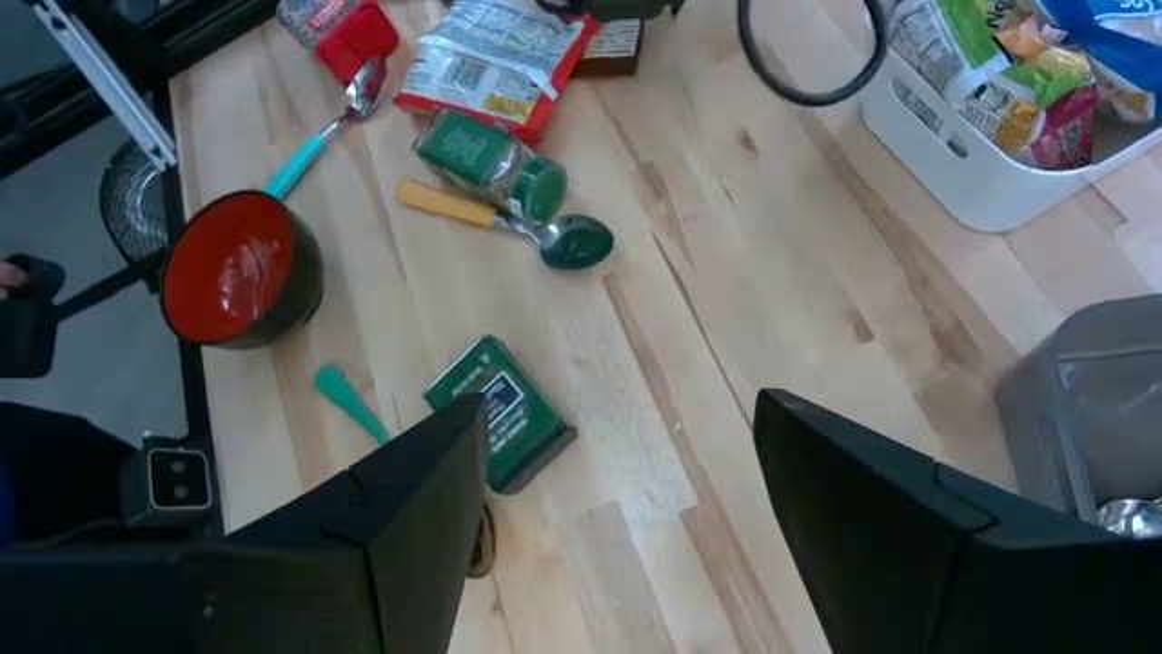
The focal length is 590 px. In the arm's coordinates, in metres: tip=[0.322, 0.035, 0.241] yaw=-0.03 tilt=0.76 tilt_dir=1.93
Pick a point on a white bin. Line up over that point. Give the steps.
White bin: pixel (994, 191)
Where the gripper would land: (743, 492)
Error right in the image: about 0.139 m
Error up in the image: about 0.143 m
Image right, in the arm's axes = (cos(yaw), sin(yaw)) = (cos(-0.03), sin(-0.03)) = (1.000, -0.030)
Image up, in the arm's axes = (-sin(yaw), cos(yaw)) = (0.030, 1.000)
Move = error right * image right + error up * image up = 0.139 * (1.000, -0.030) + 0.143 * (0.030, 1.000) = (0.143, 0.139) m
Target = tip + move = (0.322, 0.035) + (0.143, 0.139) = (0.465, 0.174) m
Length of the move = sqrt(0.143^2 + 0.139^2) = 0.199 m
Lined up before the move (within 0.02 m)? 0.199 >= 0.02, so no
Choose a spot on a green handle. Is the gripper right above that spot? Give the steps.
Green handle: pixel (333, 384)
Where the gripper would land: (743, 492)
Error right in the image: about -0.278 m
Error up in the image: about 0.078 m
Image right, in the arm's axes = (cos(yaw), sin(yaw)) = (cos(-0.03), sin(-0.03)) = (1.000, -0.030)
Image up, in the arm's axes = (-sin(yaw), cos(yaw)) = (0.030, 1.000)
Move = error right * image right + error up * image up = -0.278 * (1.000, -0.030) + 0.078 * (0.030, 1.000) = (-0.276, 0.086) m
Target = tip + move = (0.322, 0.035) + (-0.276, 0.086) = (0.046, 0.121) m
Length of the move = sqrt((-0.276)^2 + 0.086^2) = 0.289 m
Lined up (within 0.02 m)? 0.289 >= 0.02, so no
